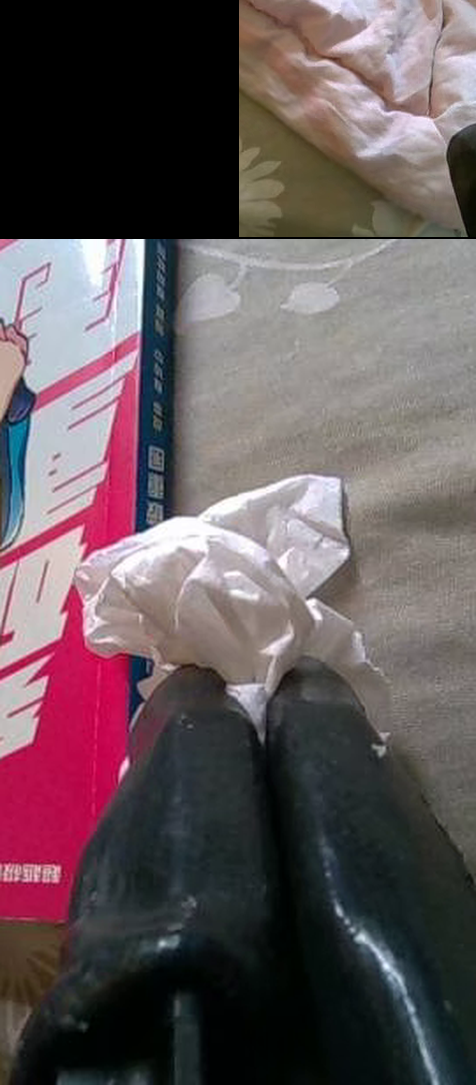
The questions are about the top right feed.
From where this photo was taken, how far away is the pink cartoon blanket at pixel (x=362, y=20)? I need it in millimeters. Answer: Around 230 mm.
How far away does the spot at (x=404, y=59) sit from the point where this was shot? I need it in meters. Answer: Around 0.23 m.
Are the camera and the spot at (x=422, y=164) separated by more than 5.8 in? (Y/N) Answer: Y.
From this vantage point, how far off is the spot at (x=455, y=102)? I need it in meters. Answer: Around 0.23 m.
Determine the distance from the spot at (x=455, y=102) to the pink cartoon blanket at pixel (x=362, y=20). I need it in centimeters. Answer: Around 6 cm.
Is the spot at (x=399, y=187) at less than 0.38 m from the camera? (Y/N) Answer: Y.
